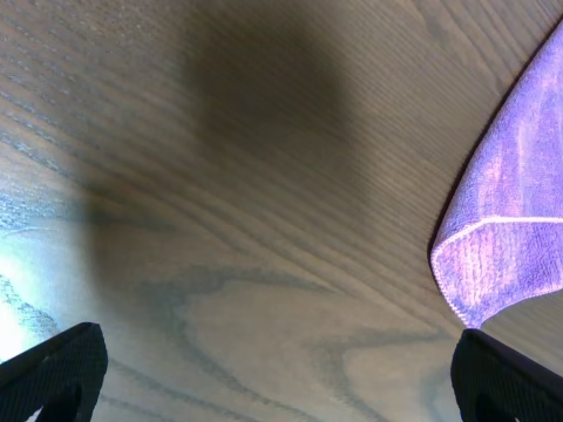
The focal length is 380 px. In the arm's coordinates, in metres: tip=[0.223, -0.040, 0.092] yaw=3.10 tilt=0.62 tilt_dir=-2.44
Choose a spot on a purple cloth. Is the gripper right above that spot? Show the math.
Purple cloth: pixel (537, 227)
Going straight down, the gripper lands at: (176, 268)
Offset right in the picture ≈ 0.287 m
Offset up in the picture ≈ 0.010 m
Picture right, in the arm's axes = (cos(yaw), sin(yaw)) = (cos(3.10), sin(3.10)) = (-0.999, 0.042)
Picture up, in the arm's axes = (-sin(yaw), cos(yaw)) = (-0.042, -0.999)
Move = offset right × picture right + offset up × picture up = 0.287 × (-0.999, 0.042) + 0.010 × (-0.042, -0.999) = (-0.287, 0.002) m
Goal = tip + move = (0.223, -0.040) + (-0.287, 0.002) = (-0.064, -0.038) m
Length of the move = √((-0.287)² + 0.002²) = 0.287 m
Lined up (within 0.02 m)? 0.287 ≥ 0.02, so no
